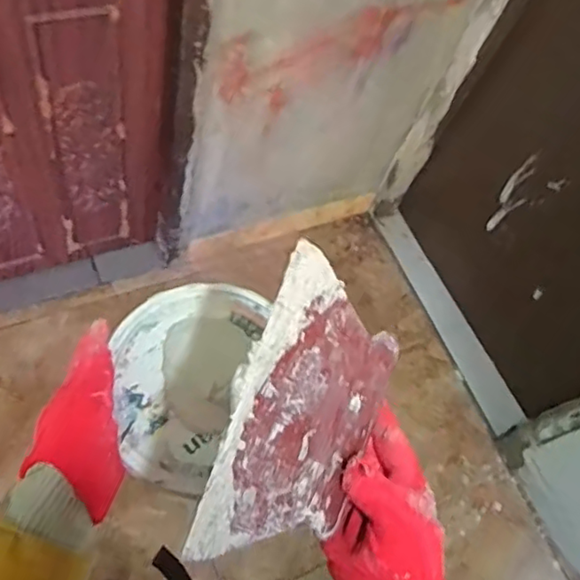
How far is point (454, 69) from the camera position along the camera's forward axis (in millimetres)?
1377

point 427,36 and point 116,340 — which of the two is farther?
point 427,36

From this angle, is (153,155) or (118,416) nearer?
(118,416)

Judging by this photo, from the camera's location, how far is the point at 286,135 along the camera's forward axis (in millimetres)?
1403

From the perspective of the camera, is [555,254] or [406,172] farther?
[406,172]

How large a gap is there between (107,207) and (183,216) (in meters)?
0.180

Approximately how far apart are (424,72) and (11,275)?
43.81 inches

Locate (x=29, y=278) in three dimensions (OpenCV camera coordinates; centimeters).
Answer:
(-67.2, -3.1, 156.2)

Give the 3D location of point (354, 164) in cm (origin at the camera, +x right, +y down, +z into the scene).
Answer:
(17.5, -34.1, 164.2)

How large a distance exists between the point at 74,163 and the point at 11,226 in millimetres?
239

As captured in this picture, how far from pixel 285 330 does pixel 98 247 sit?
1.364 metres

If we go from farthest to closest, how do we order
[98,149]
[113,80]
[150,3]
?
[98,149], [113,80], [150,3]

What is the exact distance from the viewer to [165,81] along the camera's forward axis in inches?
45.24

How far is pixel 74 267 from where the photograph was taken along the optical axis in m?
1.619

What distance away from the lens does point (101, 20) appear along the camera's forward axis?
1.005m

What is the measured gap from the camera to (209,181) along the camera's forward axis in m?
1.429

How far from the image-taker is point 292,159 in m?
1.505

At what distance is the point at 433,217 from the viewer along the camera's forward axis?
1.843m

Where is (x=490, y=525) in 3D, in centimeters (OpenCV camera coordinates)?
(52.4, 61.4, 157.9)

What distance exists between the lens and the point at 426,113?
1521 mm

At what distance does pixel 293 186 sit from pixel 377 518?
4.272ft

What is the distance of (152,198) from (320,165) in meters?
0.437

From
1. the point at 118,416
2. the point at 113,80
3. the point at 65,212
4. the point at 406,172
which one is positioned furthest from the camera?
the point at 406,172
